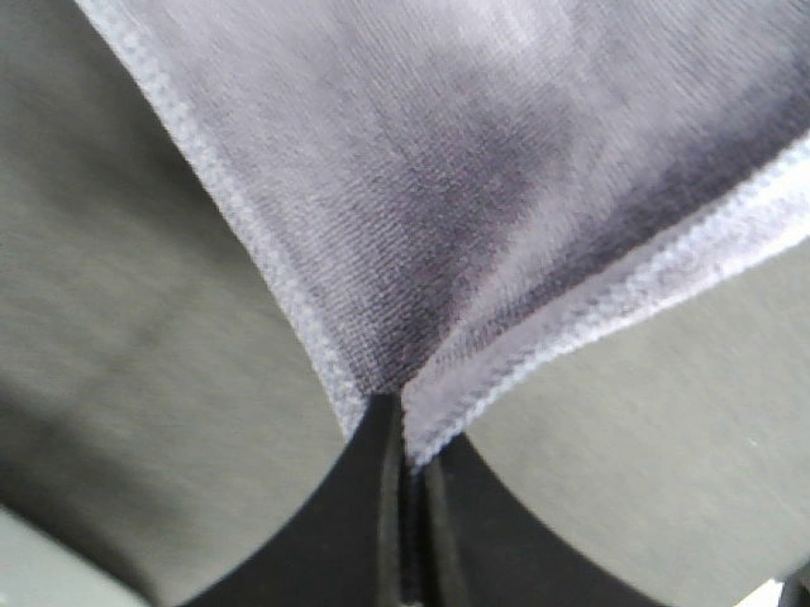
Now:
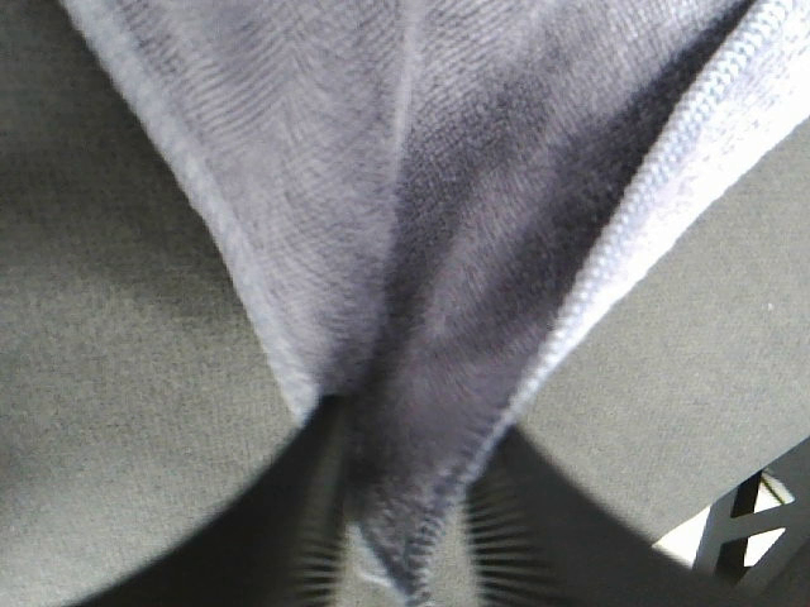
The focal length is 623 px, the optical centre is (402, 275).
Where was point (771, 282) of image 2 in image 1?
[752, 421]
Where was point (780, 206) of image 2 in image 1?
[748, 366]
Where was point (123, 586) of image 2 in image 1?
on the gripper
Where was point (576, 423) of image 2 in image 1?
[610, 529]
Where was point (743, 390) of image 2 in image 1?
[745, 507]
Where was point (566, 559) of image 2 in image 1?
on the gripper
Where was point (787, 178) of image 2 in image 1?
[750, 347]
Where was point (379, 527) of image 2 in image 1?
moved
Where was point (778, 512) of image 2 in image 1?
out of view
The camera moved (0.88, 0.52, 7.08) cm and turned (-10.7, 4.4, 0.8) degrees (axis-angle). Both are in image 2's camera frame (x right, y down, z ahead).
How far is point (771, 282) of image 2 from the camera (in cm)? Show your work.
Match in image 1: (752, 421)
Lens distortion: small
Without the rotation = (752, 421) rotated by (10.7, -4.4, -0.8) degrees = (685, 295)
Parallax in x = 685 − 771 = -86 px
Pixels from centre = 685 − 402 = 283 px
Depth = (focal length × move right − pixels from centre × move ahead) ÷ parallax = (623 × 0.88 − 283 × 7.08) ÷ (-86) = (548.24 − 2003.64) ÷ (-86) = -1455.4 ÷ (-86) = 16.9 cm
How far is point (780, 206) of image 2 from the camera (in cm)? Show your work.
Match in image 1: (748, 366)
Lens distortion: small
Without the rotation = (748, 366) rotated by (10.7, -4.4, -0.8) degrees = (685, 243)
Parallax in x = 685 − 780 = -95 px
Pixels from centre = 685 − 402 = 283 px
Depth = (focal length × move right − pixels from centre × move ahead) ÷ parallax = (623 × 0.88 − 283 × 7.08) ÷ (-95) = (548.24 − 2003.64) ÷ (-95) = -1455.4 ÷ (-95) = 15.3 cm
